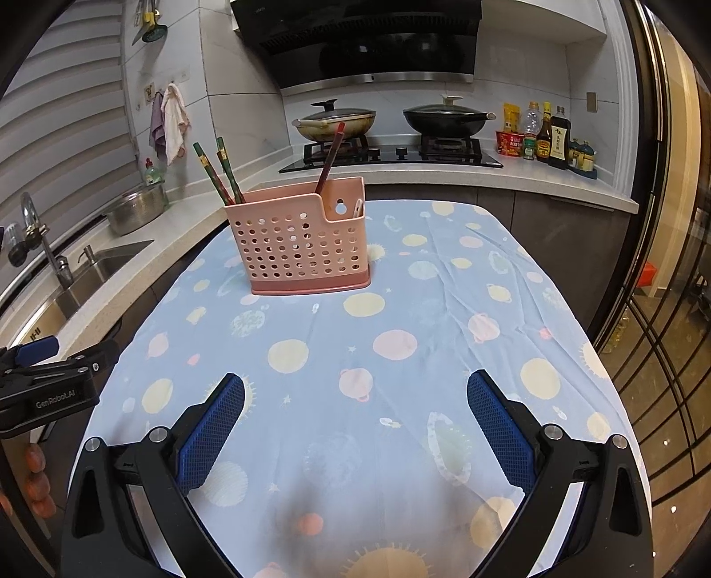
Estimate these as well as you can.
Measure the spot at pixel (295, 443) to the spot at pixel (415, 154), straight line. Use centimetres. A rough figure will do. 96 centimetres
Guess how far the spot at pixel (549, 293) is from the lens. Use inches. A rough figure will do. 13 inches
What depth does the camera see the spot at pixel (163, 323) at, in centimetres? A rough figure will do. 37 centimetres
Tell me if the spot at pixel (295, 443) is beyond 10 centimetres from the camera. Yes
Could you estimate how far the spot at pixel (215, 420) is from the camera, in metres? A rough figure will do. 0.08 metres
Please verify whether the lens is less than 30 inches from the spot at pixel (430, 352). Yes
